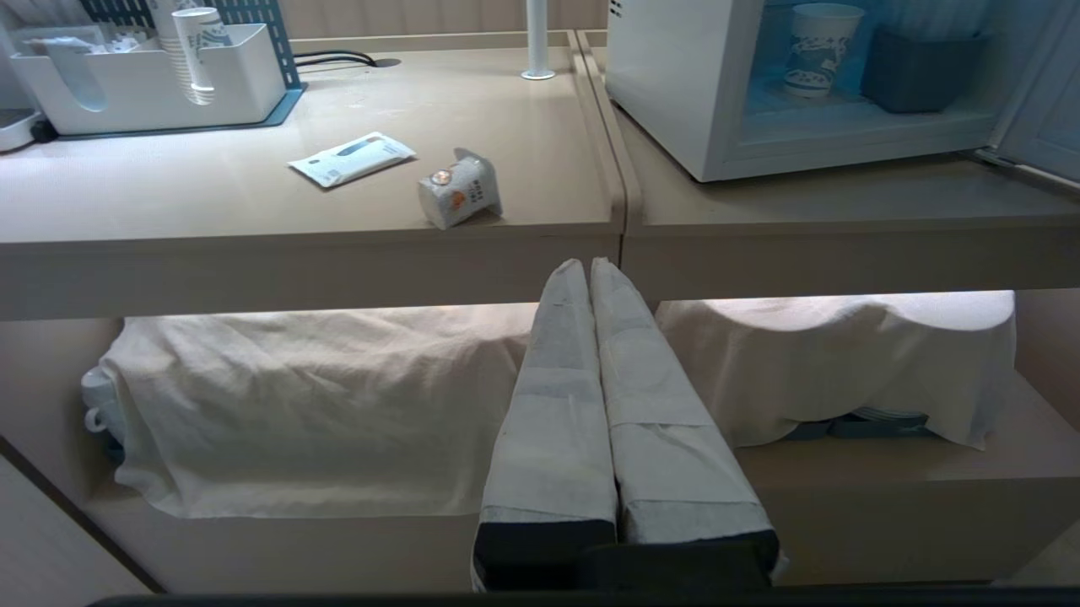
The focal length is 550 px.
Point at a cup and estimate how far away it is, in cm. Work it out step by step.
Position in the image: (461, 190)
Opposite edges: (418, 196), (496, 178)
Size in pixels = sqrt((496 - 418)^2 + (196 - 178)^2) = 80 px
Physical size ≈ 7.5 cm
Depth = focal length * physical size / size in pixels = 550 * 7.5 / 80 = 51.6 cm
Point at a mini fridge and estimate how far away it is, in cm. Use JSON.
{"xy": [667, 101], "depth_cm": 62.0}
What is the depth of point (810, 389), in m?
0.847
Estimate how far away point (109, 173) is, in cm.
66.4
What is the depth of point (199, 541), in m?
0.918
